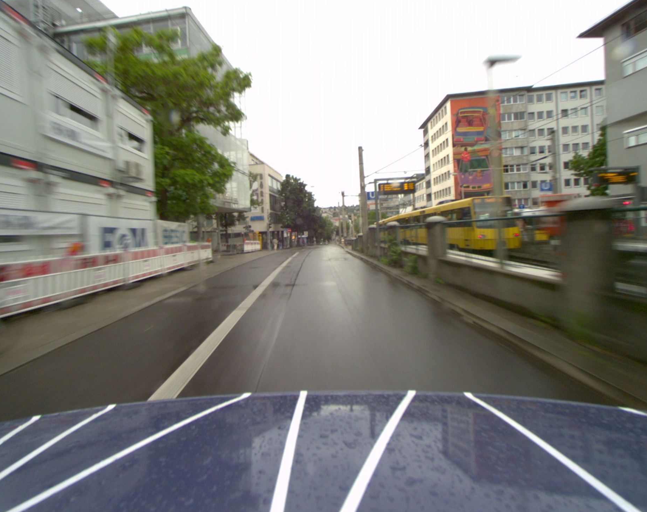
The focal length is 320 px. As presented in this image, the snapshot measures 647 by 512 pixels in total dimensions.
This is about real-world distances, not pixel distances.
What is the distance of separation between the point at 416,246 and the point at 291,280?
4123mm

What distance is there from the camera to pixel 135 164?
941 cm

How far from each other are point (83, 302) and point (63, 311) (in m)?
0.91

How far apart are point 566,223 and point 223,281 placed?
30.5ft

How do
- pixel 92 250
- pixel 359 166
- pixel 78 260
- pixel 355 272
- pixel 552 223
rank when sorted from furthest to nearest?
pixel 359 166, pixel 355 272, pixel 92 250, pixel 78 260, pixel 552 223

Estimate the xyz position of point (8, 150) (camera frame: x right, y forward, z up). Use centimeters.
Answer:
(-577, 536, 191)

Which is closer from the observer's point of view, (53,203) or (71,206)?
(53,203)

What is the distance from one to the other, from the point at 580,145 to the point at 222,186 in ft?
197

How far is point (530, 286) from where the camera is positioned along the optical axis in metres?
6.96

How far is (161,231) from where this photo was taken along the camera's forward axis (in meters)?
11.1

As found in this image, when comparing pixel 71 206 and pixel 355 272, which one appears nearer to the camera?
pixel 71 206

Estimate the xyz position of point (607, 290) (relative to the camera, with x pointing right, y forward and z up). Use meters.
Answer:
(2.97, 3.60, -0.34)

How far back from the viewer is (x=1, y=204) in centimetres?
526

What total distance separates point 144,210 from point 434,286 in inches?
362

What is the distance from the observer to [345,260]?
18430 mm

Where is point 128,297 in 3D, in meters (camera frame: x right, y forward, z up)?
(-5.10, 8.11, -1.08)

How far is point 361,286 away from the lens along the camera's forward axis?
9.36m

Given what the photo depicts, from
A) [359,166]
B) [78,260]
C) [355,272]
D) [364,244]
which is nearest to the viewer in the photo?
[78,260]

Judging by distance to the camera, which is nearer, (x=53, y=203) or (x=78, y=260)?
(x=53, y=203)

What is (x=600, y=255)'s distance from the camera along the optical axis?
358 centimetres

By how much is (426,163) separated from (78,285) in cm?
7089

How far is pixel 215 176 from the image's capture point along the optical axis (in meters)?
15.0

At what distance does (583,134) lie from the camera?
51583 mm
